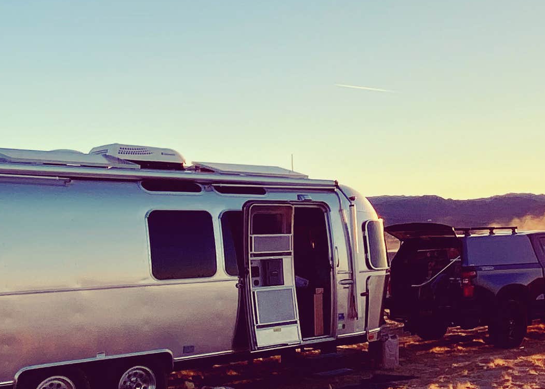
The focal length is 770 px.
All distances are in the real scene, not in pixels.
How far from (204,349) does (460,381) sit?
4.04 metres

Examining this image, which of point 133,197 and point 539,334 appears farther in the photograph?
point 539,334

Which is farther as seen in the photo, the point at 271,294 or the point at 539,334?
the point at 539,334

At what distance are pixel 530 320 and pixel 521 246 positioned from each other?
4.88 feet

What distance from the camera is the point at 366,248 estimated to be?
41.5ft

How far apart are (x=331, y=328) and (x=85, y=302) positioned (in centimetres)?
406

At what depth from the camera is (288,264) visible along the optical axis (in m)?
12.0

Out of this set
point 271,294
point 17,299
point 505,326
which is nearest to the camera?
point 17,299

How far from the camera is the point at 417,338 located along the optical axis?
16880 mm

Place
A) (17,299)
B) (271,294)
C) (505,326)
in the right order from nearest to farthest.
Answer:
(17,299)
(271,294)
(505,326)

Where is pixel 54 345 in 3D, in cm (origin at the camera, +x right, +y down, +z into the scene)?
(-248, 179, 960)

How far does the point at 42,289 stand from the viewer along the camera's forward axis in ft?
31.3

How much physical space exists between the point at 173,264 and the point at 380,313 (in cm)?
391

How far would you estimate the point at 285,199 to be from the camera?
1178 cm

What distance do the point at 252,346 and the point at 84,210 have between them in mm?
2985

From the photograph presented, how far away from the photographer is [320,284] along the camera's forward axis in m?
12.8

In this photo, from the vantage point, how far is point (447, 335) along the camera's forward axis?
1708cm

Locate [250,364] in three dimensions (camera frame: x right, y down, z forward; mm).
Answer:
(-368, 3180, 14514)

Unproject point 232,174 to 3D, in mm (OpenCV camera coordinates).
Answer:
(-526, -268, 11449)

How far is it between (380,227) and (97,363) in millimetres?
5138

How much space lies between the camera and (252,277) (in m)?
11.2

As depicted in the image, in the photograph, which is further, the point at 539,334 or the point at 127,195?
the point at 539,334

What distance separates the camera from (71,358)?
975 cm
